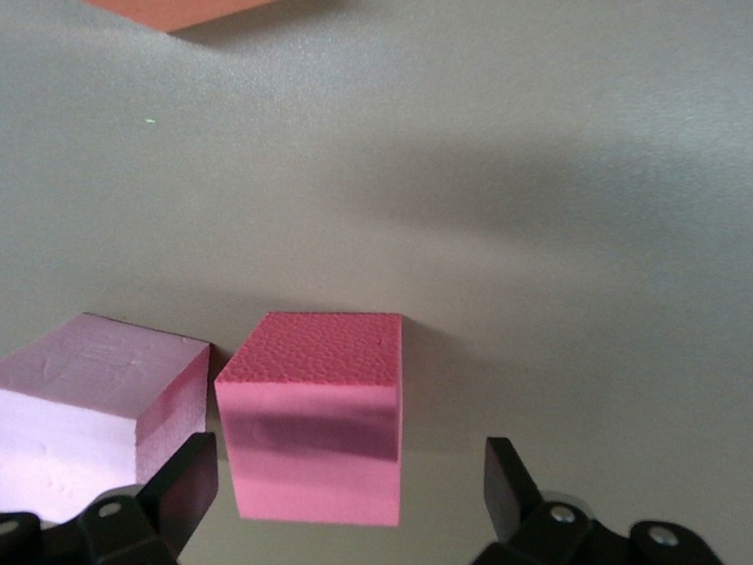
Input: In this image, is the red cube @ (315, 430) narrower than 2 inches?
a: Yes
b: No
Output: b
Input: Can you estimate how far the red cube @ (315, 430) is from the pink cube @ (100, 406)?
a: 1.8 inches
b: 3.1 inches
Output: b
